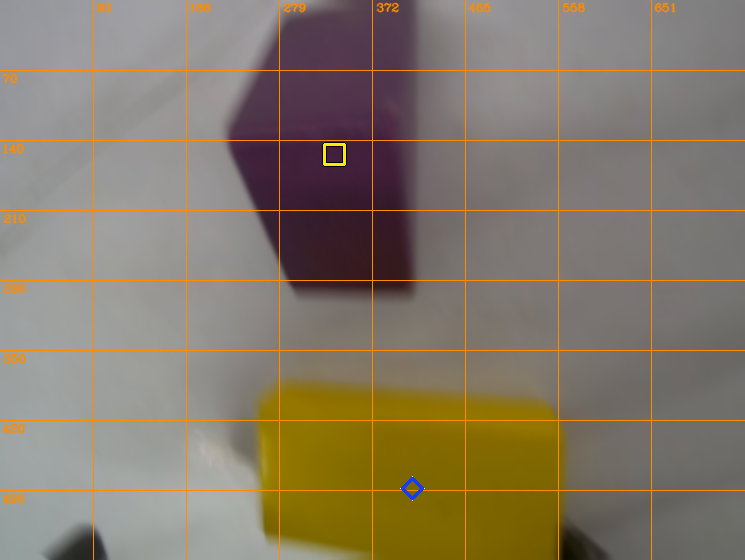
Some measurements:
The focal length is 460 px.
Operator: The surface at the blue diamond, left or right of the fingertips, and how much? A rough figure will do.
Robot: About 0.02 m to the right.
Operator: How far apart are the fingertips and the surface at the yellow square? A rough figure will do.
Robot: I'd put it at 0.07 m.
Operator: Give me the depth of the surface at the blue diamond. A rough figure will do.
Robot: 0.09 m from the camera.
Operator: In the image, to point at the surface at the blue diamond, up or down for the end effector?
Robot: It's up.
